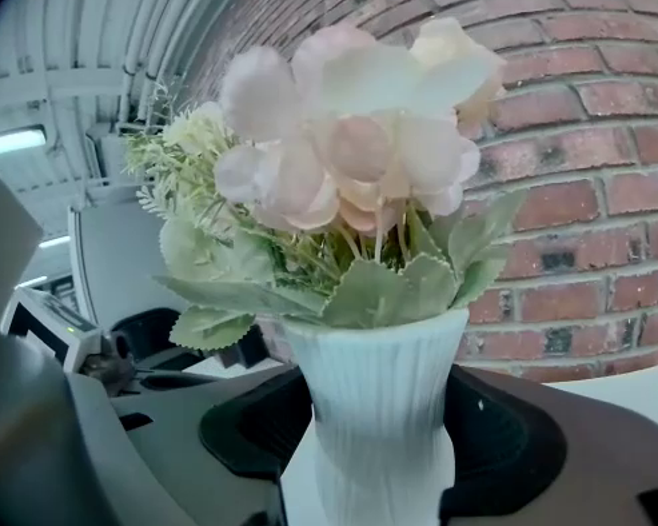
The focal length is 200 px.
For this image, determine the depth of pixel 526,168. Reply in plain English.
Close to 14.6 cm.

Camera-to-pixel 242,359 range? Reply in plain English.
It's 57.8 cm away.

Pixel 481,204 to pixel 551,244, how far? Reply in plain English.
Roughly 9.7 cm.

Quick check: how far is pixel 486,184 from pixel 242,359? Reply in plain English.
About 71.6 cm.

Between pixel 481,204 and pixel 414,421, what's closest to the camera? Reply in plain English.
That would be pixel 414,421.

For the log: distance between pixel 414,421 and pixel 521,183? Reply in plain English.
Straight line: 25.4 cm.

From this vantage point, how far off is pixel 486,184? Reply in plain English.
18.2 cm, roughly.

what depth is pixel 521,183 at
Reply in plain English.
Somewhere near 15.4 cm.

